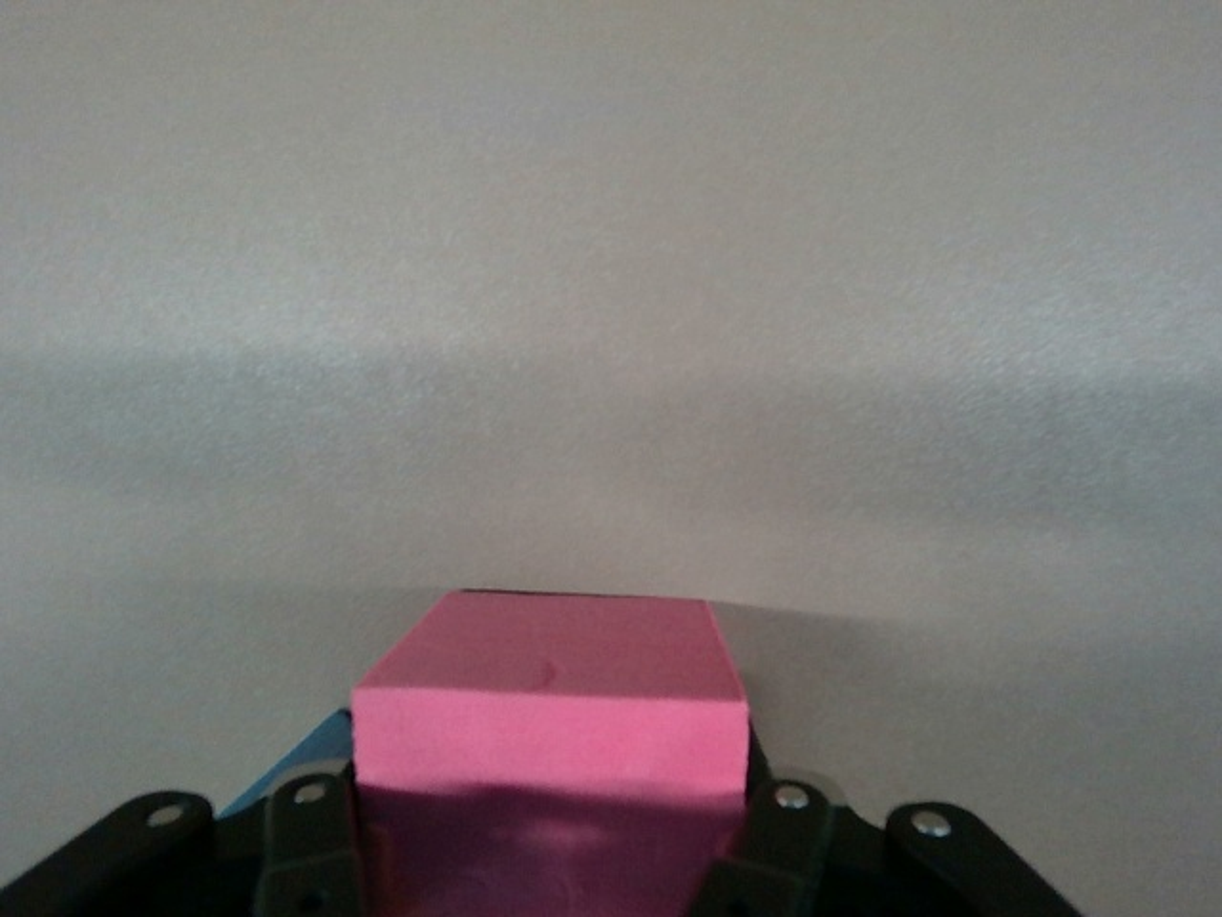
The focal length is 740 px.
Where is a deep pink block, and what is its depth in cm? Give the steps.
Position in the image: (554, 740)
Endpoints: (356, 754), (745, 754)
Span in pixels = 745 − 356 = 389 px
Physical span ≈ 6.0 cm
Depth = focal length × physical span / span in pixels = 740 × 6.0 / 389 = 11.4 cm
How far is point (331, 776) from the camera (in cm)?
11.8
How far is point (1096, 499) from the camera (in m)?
0.155
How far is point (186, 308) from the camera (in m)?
0.172
